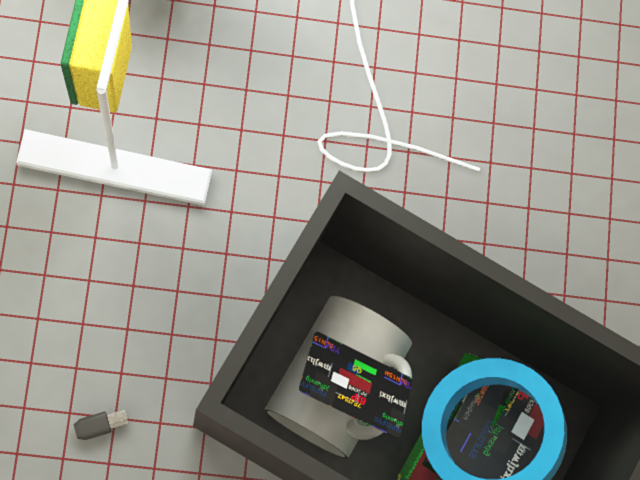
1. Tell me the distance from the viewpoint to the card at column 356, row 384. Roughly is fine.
94cm
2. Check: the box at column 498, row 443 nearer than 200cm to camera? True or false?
true
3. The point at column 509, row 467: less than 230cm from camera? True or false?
true
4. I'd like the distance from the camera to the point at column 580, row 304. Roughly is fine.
109cm
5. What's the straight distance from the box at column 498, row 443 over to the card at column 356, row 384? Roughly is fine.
12cm
